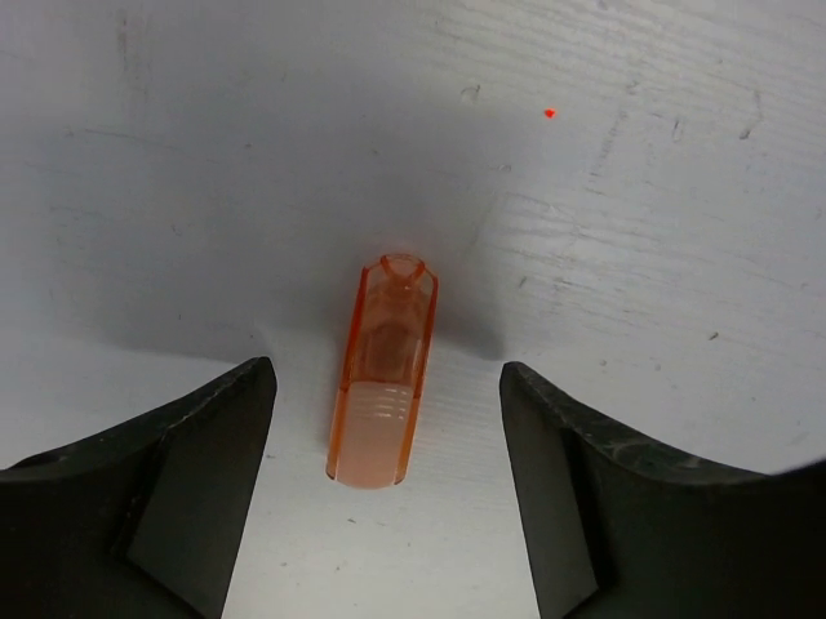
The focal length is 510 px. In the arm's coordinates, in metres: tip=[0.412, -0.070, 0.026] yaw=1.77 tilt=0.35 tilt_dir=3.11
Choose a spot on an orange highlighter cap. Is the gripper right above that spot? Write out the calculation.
Orange highlighter cap: pixel (391, 328)
Going straight down, the gripper lands at: (385, 371)
Offset right in the image ≈ 0.003 m
Offset up in the image ≈ 0.019 m
Image right, in the arm's axes = (cos(yaw), sin(yaw)) = (cos(1.77), sin(1.77)) = (-0.198, 0.980)
Image up, in the arm's axes = (-sin(yaw), cos(yaw)) = (-0.980, -0.198)
Move = offset right * image right + offset up * image up = 0.003 * (-0.198, 0.980) + 0.019 * (-0.980, -0.198) = (-0.019, -0.001) m
Target = tip + move = (0.412, -0.070) + (-0.019, -0.001) = (0.393, -0.071) m
Distance to move = sqrt((-0.019)^2 + (-0.001)^2) = 0.019 m
Lined up (within 0.02 m)? 0.019 < 0.02, so yes
